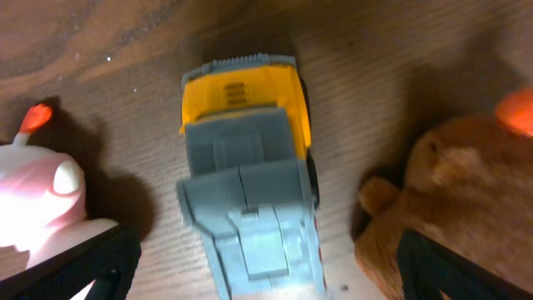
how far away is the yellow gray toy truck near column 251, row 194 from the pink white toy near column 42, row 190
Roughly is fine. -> 12 centimeters
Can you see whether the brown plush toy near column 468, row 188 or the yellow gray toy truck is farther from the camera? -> The brown plush toy, by depth.
